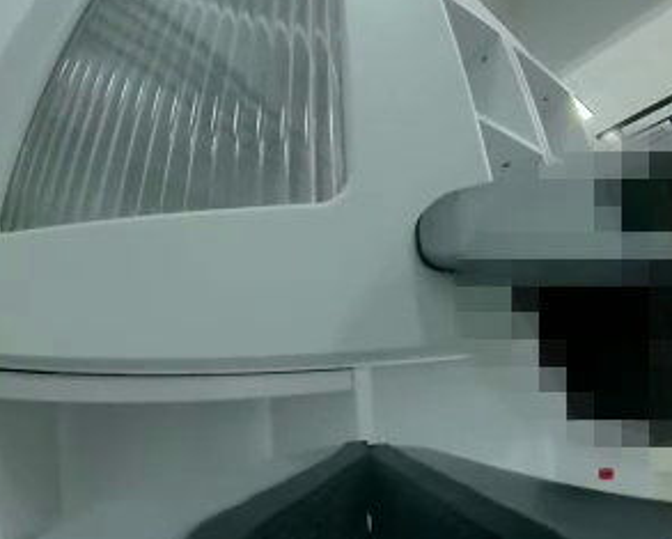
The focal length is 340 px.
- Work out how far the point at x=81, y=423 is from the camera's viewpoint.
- About 33 cm.
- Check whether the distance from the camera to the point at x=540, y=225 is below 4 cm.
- No.
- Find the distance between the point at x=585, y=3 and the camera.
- About 310 cm.
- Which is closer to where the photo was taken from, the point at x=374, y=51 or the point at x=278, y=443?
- Going with the point at x=374, y=51.
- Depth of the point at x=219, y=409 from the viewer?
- About 41 cm from the camera.
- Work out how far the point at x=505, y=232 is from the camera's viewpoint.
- Depth: 9 cm.
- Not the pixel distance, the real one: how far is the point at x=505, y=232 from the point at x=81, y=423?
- My estimate is 45 cm.
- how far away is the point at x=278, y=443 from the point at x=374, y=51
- Roughly 42 cm.
